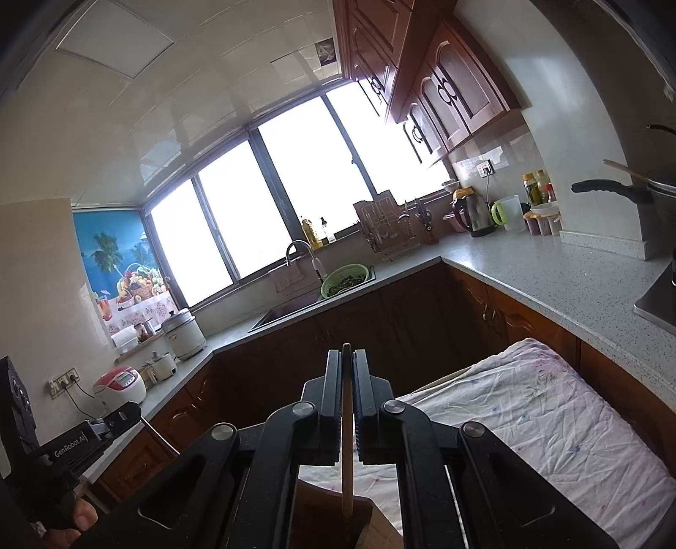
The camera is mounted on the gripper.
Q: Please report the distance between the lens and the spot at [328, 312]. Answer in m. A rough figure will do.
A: Approx. 1.3 meters
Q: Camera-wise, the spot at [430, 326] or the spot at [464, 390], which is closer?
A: The spot at [464, 390]
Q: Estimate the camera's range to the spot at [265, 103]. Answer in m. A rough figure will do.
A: Approx. 1.6 meters
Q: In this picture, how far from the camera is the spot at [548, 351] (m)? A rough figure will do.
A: Approx. 0.4 meters
